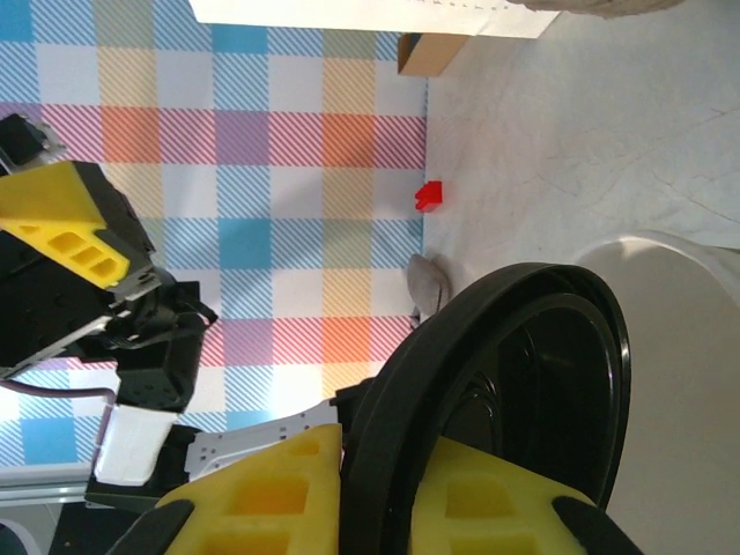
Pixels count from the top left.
Q1. How far is the black lid near (544, 383) from where the picture was taken in m? Number only.
A1. 0.150

Q2. How far is the spot at (318, 283) from where the picture was taken in m? Number only.
A2. 0.803

Q3. How far is the spot at (100, 176) from where the picture was taken in m? Number only.
A3. 0.209

Q4. How far is the spot at (267, 236) from where the picture was taken in m? Number only.
A4. 0.778

